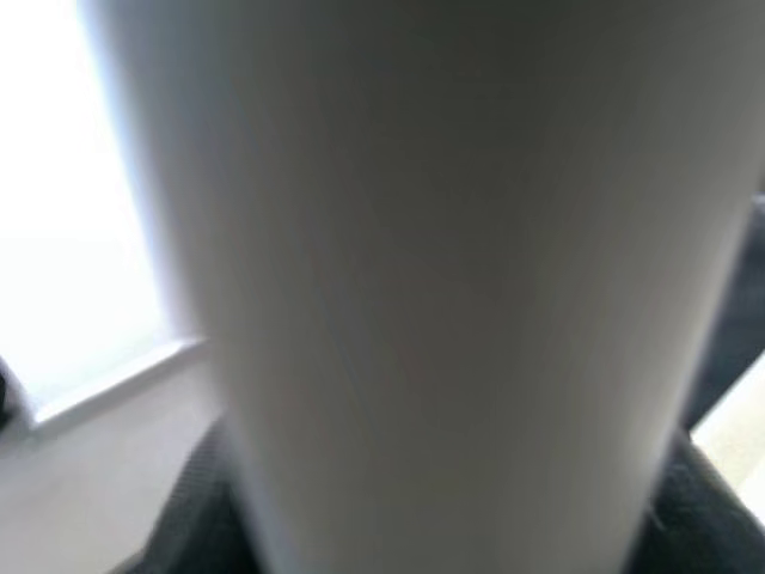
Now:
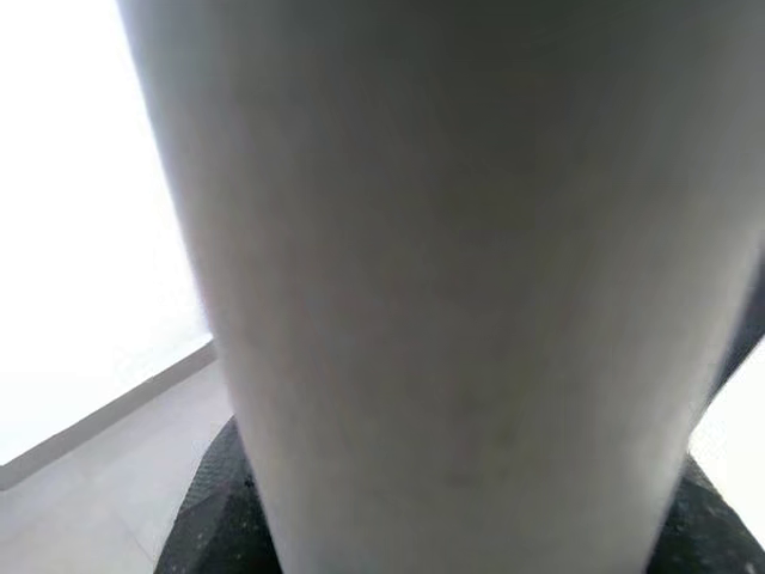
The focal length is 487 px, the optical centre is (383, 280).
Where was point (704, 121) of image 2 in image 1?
out of view
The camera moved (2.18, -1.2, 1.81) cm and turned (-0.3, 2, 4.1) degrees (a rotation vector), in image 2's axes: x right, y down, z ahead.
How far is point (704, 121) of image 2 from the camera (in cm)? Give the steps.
In image 1: out of view, so can't triangulate
Estimated depth ~ 4.5 cm
